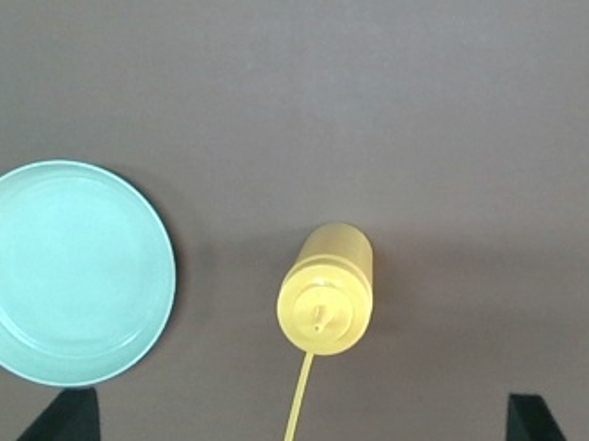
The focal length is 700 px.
### After a 5 inches push forward along its pointing axis, is the end effector still shy of the yellow bottle? (Y/N)
Y

